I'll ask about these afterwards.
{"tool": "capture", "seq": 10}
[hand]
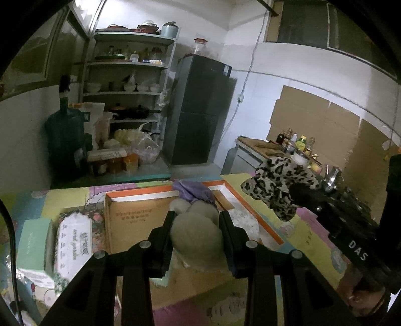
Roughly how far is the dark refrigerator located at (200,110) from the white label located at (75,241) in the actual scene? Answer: 191.2 cm
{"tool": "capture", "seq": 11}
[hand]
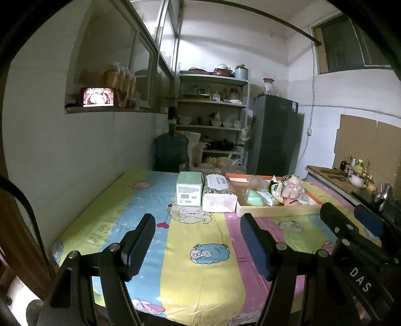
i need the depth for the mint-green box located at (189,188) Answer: 38.9 cm
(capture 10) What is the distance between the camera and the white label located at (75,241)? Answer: 14.0 cm
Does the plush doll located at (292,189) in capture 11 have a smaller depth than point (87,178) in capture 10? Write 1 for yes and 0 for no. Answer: 1
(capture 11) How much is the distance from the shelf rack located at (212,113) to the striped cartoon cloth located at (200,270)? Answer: 228.3 cm
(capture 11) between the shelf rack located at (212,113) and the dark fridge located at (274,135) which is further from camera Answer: the shelf rack
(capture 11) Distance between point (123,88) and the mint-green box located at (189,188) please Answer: 49.6 cm
